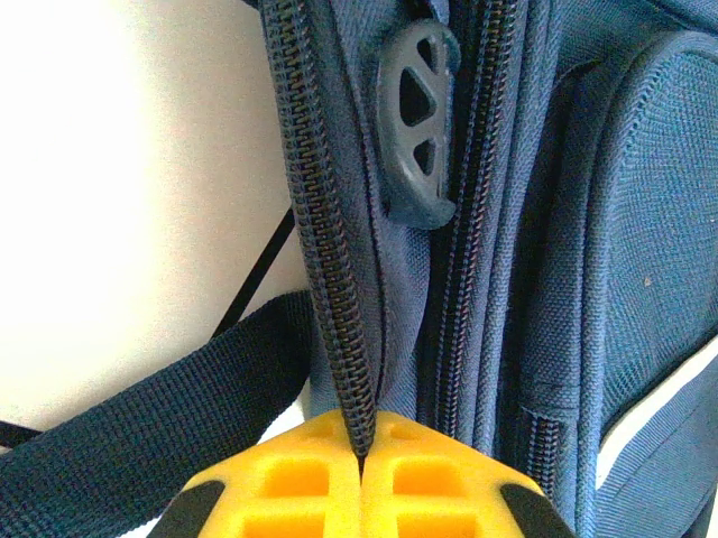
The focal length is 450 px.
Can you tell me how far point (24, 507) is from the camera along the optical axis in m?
0.076

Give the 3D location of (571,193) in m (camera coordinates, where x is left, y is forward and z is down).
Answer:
(-0.056, 0.114, -0.020)

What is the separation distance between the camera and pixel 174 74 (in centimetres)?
8.9

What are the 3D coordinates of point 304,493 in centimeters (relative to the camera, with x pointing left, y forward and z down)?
(0.9, 7.3, 3.7)

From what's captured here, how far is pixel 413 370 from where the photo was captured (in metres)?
0.106

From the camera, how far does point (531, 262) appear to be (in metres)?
0.116

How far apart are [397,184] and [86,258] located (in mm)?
60

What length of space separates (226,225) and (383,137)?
0.042m

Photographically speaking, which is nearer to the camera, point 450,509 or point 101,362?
point 450,509

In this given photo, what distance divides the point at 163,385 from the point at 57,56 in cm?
6.3

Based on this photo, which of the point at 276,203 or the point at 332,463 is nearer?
the point at 332,463

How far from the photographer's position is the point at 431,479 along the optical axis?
7.2cm

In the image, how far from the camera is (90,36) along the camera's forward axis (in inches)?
3.09

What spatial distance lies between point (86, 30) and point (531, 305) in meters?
0.113

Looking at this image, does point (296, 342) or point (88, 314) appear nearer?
point (88, 314)

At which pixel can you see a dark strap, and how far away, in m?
(147, 437), 0.087 m

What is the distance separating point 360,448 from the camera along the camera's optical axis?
0.074 m

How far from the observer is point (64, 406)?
0.083 meters
